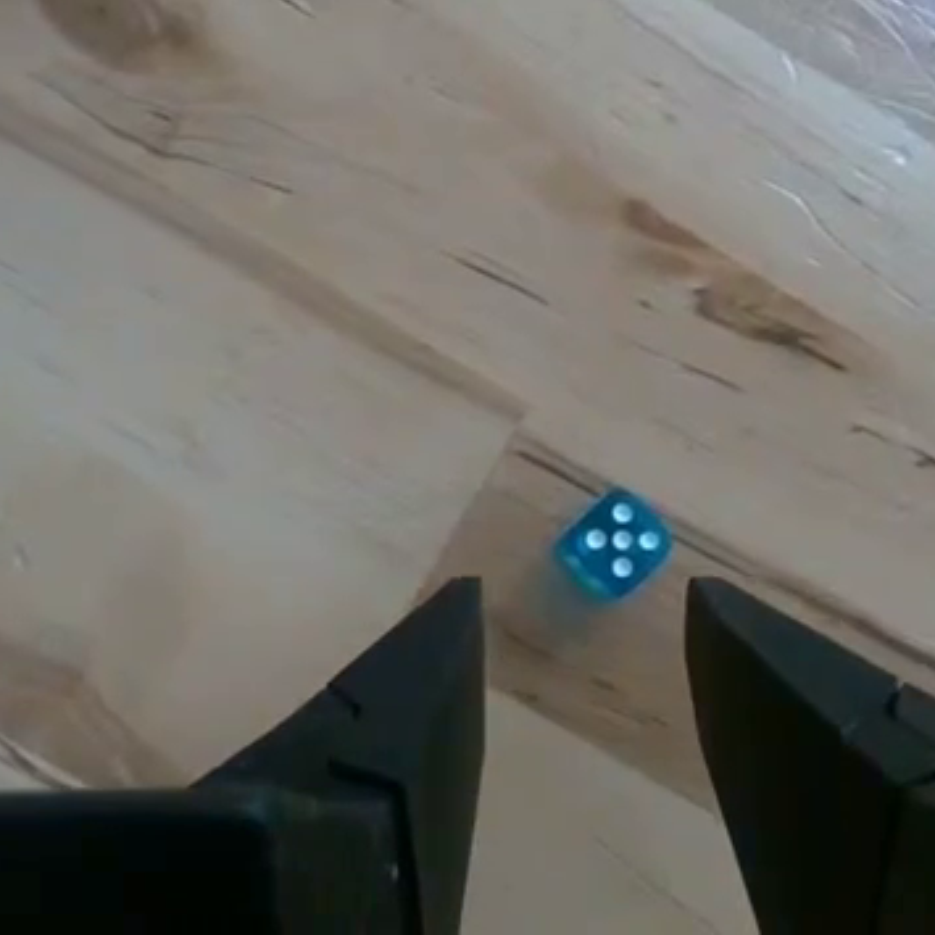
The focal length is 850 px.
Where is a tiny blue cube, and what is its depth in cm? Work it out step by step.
Location: (617, 541)
Edge pixels: (579, 582), (652, 509)
Span in pixels = √((652 - 579)² + (582 - 509)²) = 103 px
Actual span ≈ 1.6 cm
Distance from the camera = focal length × actual span / span in pixels = 850 × 1.6 / 103 = 13.2 cm
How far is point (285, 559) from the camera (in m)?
0.140
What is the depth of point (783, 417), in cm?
15.4
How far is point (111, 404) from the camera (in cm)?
14.1
